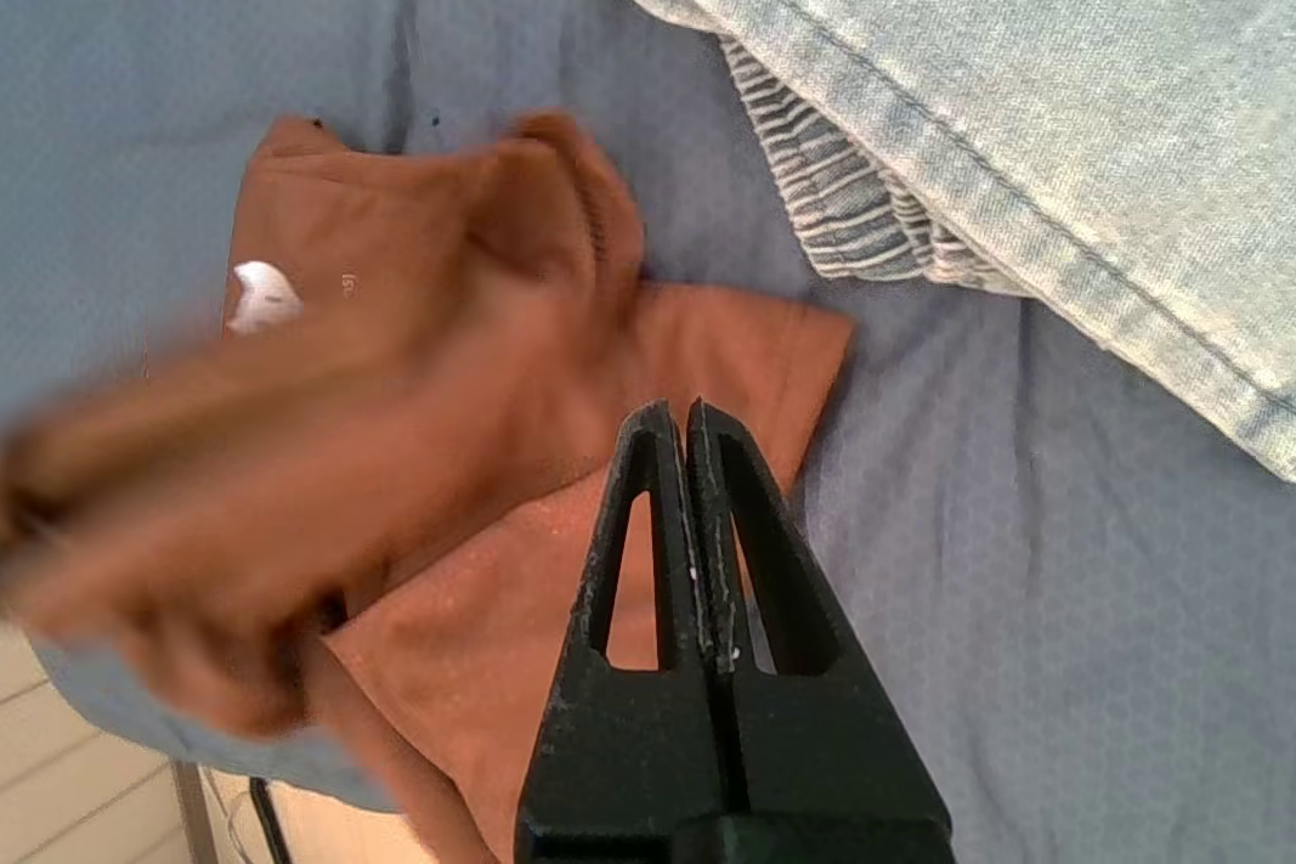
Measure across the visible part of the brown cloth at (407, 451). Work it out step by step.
Physical size ≈ 25.6 cm
Edges: (207, 721), (615, 173)
Apparent size = sqrt((615 - 207)^2 + (721 - 173)^2) = 683 px
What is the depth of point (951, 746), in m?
0.281
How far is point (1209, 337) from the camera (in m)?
0.207
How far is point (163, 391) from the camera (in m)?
0.265
